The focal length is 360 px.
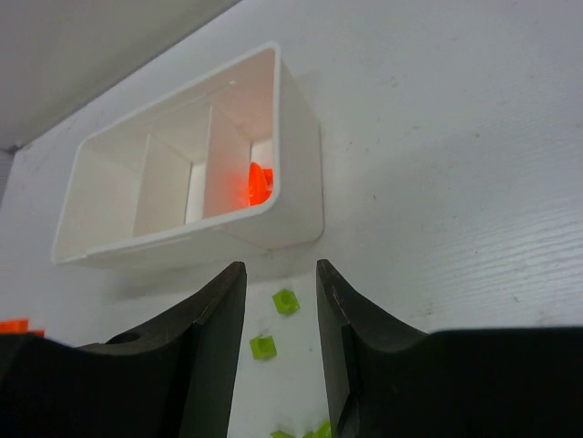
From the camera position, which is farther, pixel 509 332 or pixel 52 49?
pixel 52 49

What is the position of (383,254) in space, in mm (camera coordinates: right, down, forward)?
(69, 25, 274)

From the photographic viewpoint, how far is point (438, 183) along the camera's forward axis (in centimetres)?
26.9

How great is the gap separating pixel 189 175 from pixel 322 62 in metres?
0.191

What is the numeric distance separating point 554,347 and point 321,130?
32.6 centimetres

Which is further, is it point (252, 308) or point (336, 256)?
point (252, 308)

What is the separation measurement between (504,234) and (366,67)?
19.9cm

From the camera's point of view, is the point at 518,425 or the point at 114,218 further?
the point at 114,218

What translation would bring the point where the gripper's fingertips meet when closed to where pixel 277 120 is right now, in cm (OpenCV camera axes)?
(-0.6, -8.7, 9.3)

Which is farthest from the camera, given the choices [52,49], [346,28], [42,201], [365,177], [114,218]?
[42,201]

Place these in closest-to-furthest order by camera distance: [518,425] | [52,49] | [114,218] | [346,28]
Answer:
1. [518,425]
2. [346,28]
3. [114,218]
4. [52,49]

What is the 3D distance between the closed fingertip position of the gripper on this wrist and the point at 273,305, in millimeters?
169

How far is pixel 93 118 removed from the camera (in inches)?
23.92

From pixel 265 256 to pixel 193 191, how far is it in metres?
0.131

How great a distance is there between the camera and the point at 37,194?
0.626 metres

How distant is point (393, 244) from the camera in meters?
0.272

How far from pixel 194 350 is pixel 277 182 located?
163mm

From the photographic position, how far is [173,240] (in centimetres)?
27.1

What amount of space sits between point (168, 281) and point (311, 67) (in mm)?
273

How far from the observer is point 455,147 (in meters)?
0.272

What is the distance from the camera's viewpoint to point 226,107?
0.331m

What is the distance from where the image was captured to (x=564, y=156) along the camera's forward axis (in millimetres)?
232

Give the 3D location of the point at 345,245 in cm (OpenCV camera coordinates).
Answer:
(4.2, 1.9, 29.2)

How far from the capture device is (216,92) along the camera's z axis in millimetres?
315

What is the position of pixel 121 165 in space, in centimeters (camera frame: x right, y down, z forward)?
(-20.2, -6.6, 42.2)

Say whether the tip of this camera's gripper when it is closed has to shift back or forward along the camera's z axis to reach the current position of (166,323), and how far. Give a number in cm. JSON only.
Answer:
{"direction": "back", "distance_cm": 6.5}

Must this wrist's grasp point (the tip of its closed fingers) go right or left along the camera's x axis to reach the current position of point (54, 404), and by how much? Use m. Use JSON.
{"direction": "left", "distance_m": 0.019}
